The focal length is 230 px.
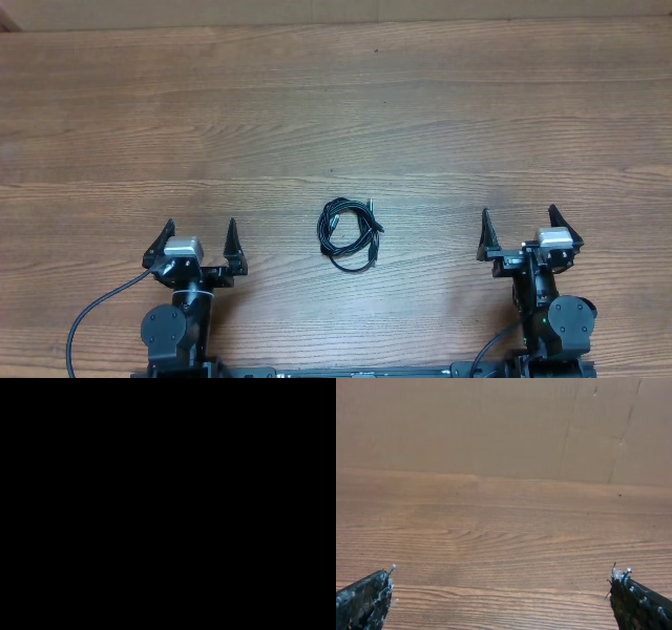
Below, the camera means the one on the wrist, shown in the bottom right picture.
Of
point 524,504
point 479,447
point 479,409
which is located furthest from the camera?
point 479,447

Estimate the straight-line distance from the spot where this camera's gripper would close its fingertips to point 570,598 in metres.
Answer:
0.232

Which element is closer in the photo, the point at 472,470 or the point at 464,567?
the point at 464,567

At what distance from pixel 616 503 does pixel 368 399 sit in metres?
0.635

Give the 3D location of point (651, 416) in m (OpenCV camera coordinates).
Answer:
(0.365, -0.216, 0.556)

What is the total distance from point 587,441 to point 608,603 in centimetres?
42.1

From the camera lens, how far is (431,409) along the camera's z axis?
54.5cm

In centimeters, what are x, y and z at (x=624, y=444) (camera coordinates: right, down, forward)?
(31.5, -15.4, 58.8)

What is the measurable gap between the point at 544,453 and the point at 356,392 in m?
0.477

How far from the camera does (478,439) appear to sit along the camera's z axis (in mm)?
577

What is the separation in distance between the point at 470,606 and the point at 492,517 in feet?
0.645

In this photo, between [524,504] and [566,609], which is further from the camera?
[524,504]

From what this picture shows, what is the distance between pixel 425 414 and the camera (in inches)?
21.65

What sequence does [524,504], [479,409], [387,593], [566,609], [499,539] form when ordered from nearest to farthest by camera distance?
[387,593], [566,609], [499,539], [524,504], [479,409]

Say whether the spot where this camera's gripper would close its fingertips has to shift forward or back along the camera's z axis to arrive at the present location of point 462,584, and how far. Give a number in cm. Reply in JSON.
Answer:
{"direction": "forward", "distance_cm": 20.6}

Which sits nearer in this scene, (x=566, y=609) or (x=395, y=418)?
(x=566, y=609)

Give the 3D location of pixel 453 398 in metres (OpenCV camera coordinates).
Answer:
(-0.119, -0.249, 0.533)

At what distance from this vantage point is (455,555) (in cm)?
34.8

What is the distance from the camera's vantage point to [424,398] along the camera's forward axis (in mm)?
533

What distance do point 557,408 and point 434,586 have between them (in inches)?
18.61

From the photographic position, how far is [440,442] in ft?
1.908

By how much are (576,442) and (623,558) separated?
0.331 metres

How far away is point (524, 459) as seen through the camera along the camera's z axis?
0.603 metres

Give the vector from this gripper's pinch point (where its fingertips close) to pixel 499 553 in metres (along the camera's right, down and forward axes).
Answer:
(-0.006, 0.043, 0.262)

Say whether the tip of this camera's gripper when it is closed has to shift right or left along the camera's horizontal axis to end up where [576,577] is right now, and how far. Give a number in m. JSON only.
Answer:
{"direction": "right", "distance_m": 0.104}

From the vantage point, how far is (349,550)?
0.342 meters

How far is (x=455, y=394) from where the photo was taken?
0.529m
